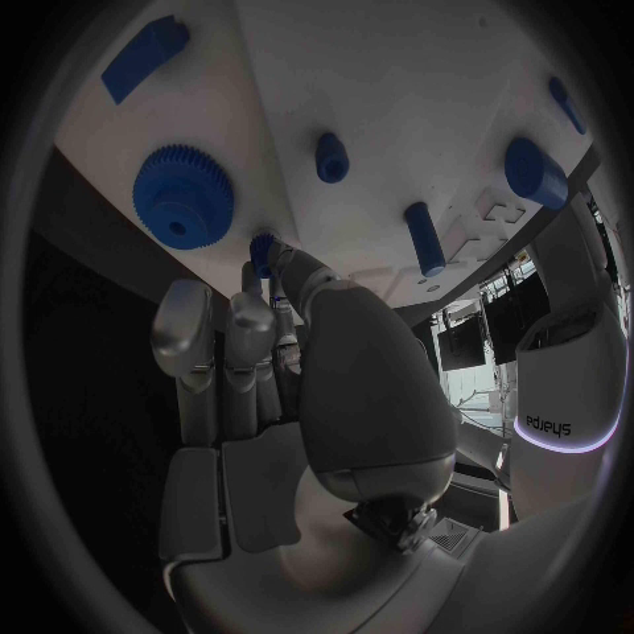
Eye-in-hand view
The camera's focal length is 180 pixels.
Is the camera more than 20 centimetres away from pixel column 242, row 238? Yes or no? no
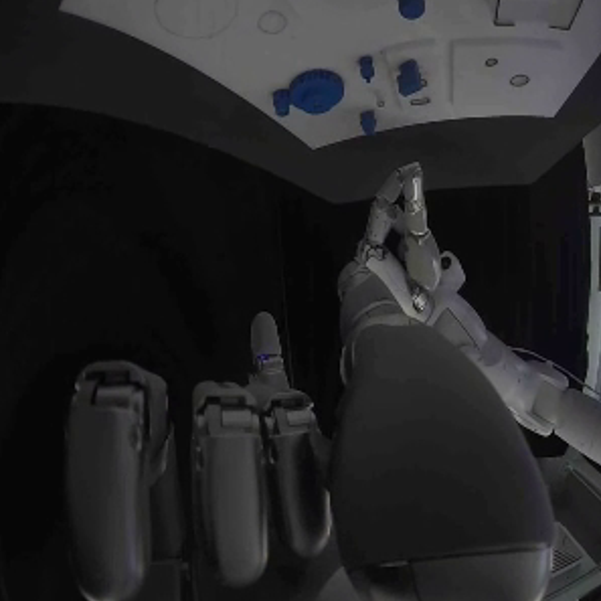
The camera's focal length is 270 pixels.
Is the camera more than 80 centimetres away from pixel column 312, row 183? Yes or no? no
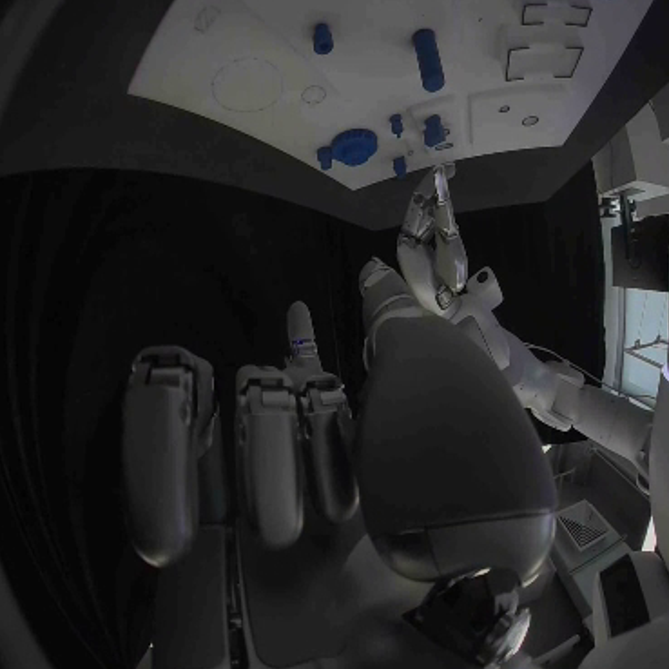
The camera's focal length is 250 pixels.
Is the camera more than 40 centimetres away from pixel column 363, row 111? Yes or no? no
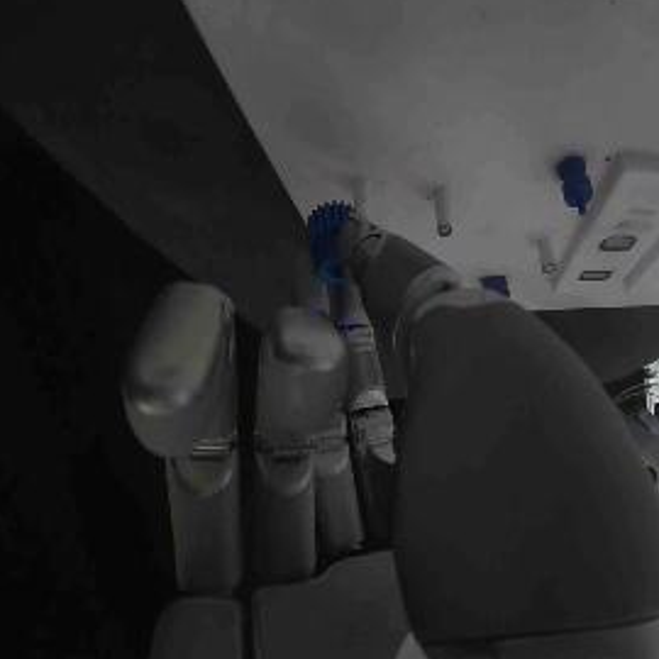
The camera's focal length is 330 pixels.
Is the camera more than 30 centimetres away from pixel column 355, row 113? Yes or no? no
